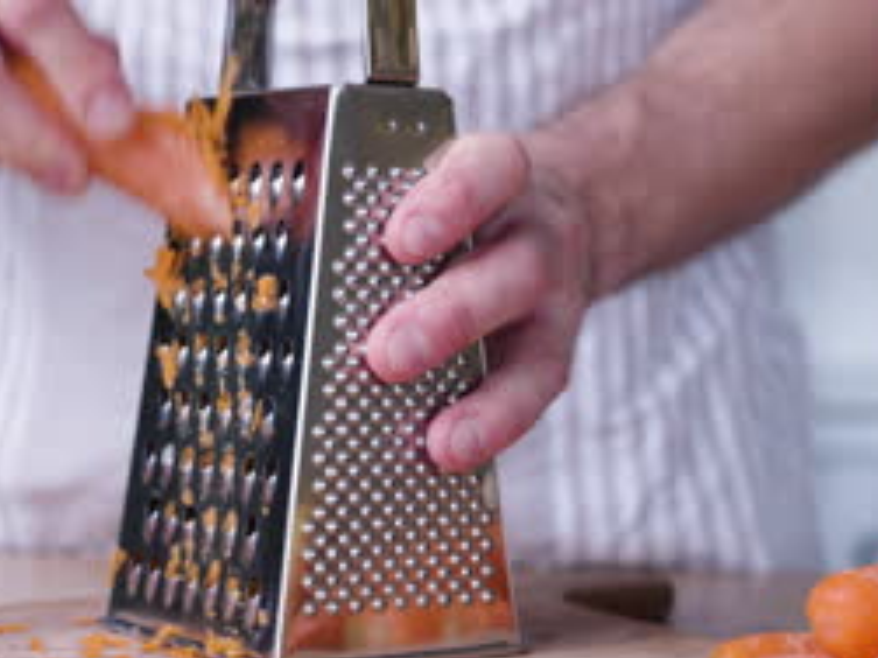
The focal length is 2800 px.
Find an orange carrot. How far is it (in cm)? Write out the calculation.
Position in the image: (155, 159)
Opposite edges: (12, 68), (232, 215)
Size in the image = sqrt((232 - 12)**2 + (215 - 68)**2) = 265 px
Physical size ~ 8.5 cm
Depth = focal length * physical size / size in the image = 2800 * 8.5 / 265 = 89.8 cm
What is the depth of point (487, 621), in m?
0.882
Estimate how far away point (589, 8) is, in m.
1.166
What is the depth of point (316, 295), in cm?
85.9
